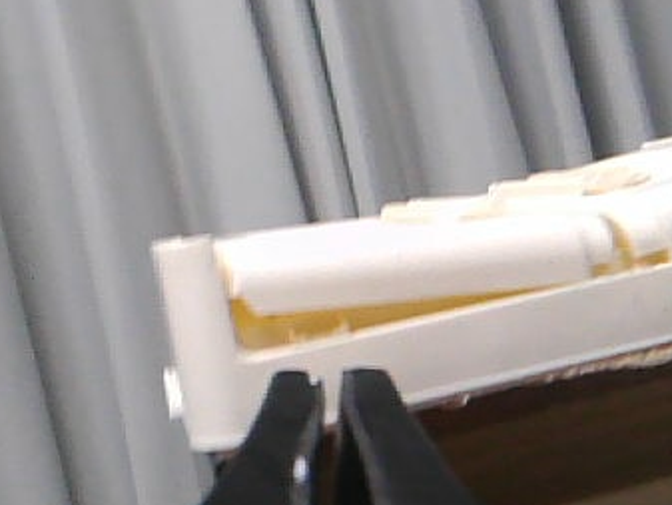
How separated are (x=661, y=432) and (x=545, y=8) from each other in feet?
2.173

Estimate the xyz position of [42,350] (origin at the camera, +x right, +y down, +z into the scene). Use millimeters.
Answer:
(-256, 84, 871)

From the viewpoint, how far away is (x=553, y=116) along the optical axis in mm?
965

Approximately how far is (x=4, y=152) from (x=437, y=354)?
0.631 m

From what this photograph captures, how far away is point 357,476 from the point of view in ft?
0.299

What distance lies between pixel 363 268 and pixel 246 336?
0.047m

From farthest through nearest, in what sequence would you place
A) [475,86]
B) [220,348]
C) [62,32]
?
1. [475,86]
2. [62,32]
3. [220,348]

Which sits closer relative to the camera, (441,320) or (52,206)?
(441,320)

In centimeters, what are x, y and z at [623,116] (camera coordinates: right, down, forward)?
(28.9, -13.7, 98.6)

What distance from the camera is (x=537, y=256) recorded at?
363mm

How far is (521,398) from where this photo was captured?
349 mm

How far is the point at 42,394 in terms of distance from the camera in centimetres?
86.3

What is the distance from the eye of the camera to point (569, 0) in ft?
3.264

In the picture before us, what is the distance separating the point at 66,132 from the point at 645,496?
609mm

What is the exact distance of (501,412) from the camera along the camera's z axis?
1.141ft

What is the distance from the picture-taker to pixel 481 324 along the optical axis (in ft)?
1.164

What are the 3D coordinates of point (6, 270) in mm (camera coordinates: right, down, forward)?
(-283, 15, 851)

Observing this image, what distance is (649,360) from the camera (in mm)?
358

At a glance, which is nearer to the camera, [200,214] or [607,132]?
[200,214]

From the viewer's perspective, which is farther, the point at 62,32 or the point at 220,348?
the point at 62,32

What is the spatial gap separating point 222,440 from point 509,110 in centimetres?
67.6

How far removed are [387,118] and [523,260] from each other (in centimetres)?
59.2

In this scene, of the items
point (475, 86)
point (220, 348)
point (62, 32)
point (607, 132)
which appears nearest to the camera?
point (220, 348)
